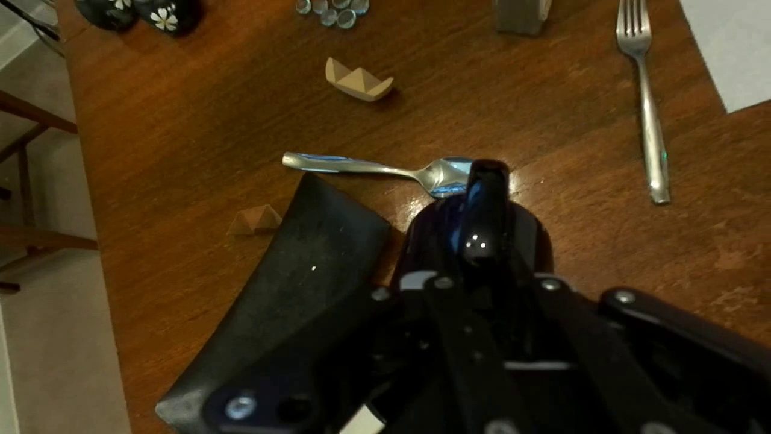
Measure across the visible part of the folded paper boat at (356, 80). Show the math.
Real span ≈ 2.8 cm
Opposite edges: (352, 96), (361, 67)
Span in the image = √((361 - 352)² + (96 - 67)²) = 30 px
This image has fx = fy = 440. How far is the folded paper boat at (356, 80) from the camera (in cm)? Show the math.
Distance from the camera = focal length · real span / span in the image = 440 · 2.8 / 30 = 41.1 cm
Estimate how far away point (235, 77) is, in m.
0.488
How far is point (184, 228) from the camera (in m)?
0.465
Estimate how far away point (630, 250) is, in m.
0.342
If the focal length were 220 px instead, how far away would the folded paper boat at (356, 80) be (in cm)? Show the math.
Distance from the camera = focal length · real span / span in the image = 220 · 2.8 / 30 = 20.5 cm
